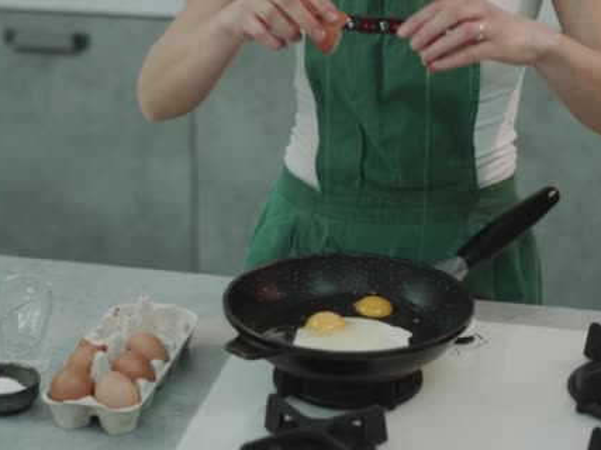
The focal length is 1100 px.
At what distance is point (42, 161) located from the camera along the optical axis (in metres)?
2.80

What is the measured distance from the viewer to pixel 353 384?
111cm

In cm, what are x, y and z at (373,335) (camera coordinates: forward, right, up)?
(116, 8, -12)

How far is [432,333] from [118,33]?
64.9 inches

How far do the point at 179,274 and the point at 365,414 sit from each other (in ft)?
1.68

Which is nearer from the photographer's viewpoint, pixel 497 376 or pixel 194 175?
pixel 497 376

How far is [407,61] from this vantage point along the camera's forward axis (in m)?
1.47

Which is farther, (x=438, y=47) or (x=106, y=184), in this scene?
(x=106, y=184)

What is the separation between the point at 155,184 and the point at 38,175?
322 millimetres

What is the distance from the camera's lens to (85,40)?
2.65m

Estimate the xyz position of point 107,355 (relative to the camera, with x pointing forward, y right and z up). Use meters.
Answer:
(1.13, -0.20, -0.13)

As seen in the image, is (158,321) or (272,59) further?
(272,59)

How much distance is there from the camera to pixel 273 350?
41.2 inches

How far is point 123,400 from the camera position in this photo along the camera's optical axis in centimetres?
106

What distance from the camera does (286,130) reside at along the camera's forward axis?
2.62 meters

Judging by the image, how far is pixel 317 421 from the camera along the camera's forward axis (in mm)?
1015

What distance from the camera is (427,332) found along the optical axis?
120cm

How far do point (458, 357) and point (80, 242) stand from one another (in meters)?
1.80

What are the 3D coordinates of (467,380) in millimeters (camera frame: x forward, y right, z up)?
(1181, 180, -167)

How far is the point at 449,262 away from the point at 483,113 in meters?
0.29

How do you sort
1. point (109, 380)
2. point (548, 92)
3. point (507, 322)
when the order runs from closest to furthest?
1. point (109, 380)
2. point (507, 322)
3. point (548, 92)

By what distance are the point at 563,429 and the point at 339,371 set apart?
24 cm

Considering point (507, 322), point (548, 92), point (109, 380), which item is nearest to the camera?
point (109, 380)
